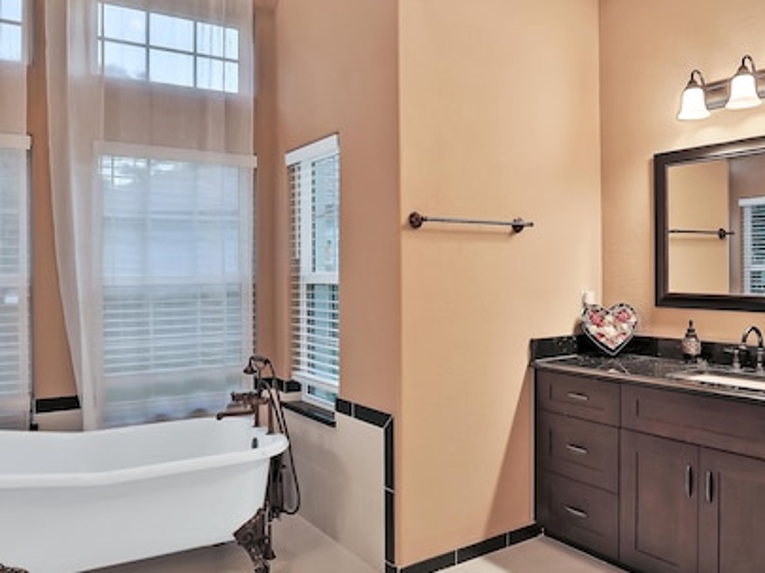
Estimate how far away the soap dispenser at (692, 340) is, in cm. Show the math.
Edges: (691, 319), (691, 361)
Real size: about 20.1 cm
Size in the image = 361 - 319 = 42 px
Focal length: about 610 px
Depth = focal length * real size / size in the image = 610 * 20.1 / 42 = 291.9 cm
